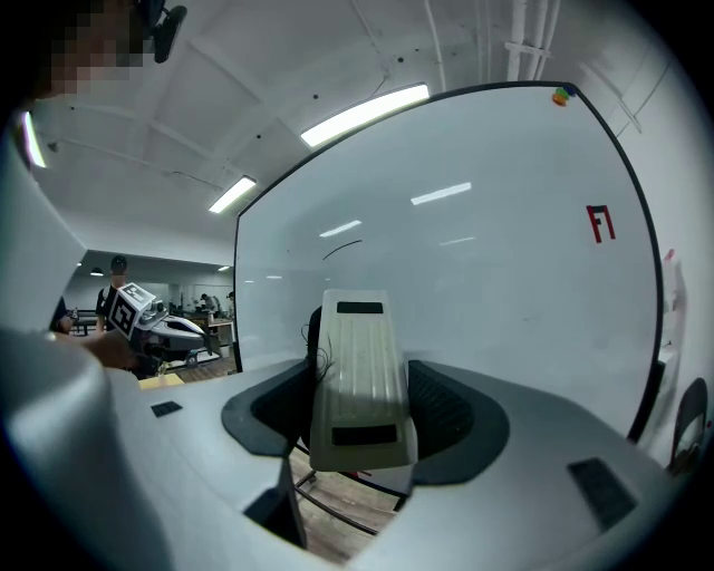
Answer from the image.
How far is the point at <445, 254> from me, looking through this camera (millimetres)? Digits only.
235
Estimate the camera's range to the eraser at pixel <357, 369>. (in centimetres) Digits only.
8.5
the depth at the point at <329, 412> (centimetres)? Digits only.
7.7
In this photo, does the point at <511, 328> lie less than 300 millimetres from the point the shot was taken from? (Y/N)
Y
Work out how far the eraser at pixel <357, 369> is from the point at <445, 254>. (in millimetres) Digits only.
217
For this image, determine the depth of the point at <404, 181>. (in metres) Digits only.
0.273
